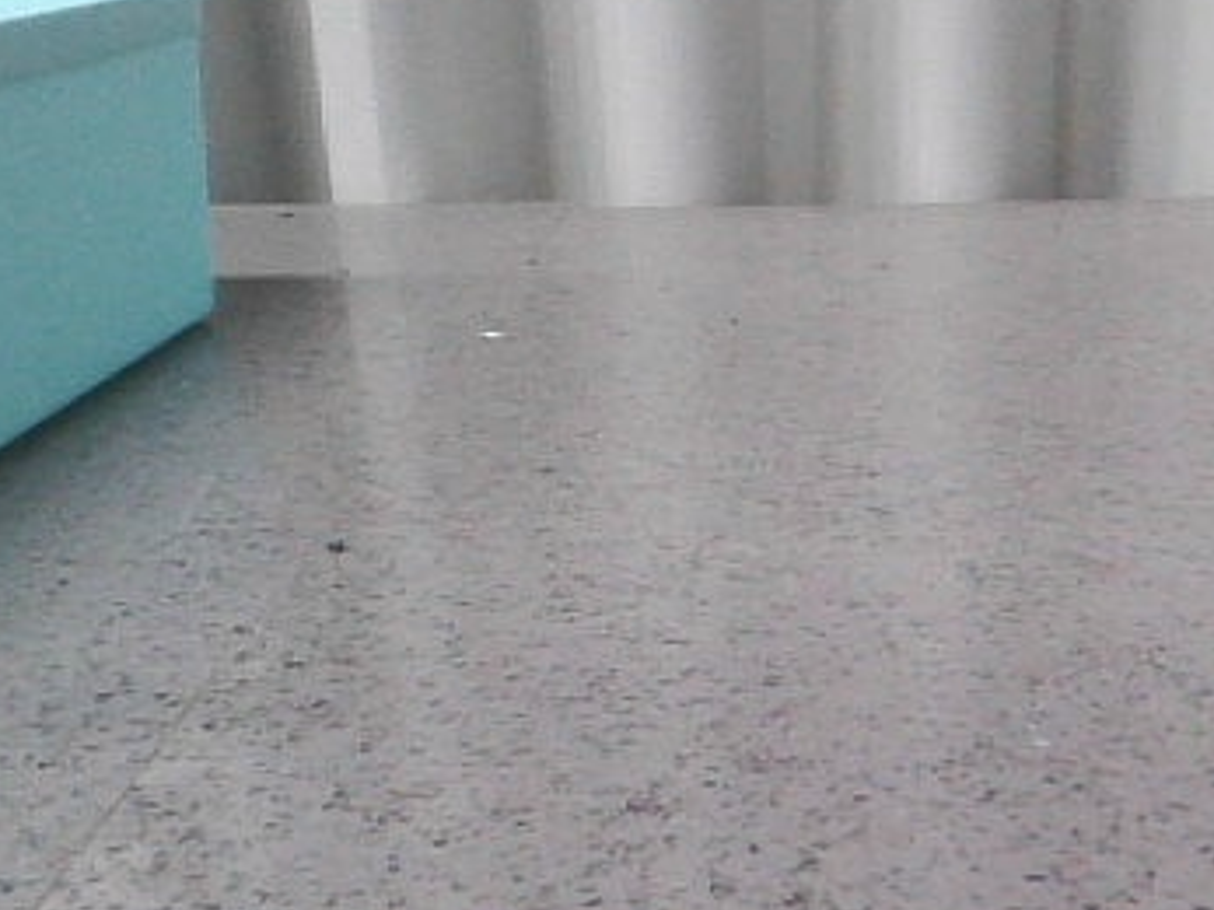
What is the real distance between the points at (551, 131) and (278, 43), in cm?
13.4
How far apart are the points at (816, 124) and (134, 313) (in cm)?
37.1
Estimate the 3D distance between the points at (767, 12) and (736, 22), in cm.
2.3
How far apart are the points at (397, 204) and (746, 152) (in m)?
0.151
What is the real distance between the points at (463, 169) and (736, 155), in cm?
11.9
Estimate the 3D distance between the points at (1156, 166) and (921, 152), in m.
0.107
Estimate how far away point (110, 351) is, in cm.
47.9
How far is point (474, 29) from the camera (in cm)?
74.2
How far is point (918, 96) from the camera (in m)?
0.709
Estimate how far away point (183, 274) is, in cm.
52.7
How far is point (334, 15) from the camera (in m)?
0.705
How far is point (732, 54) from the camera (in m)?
0.729
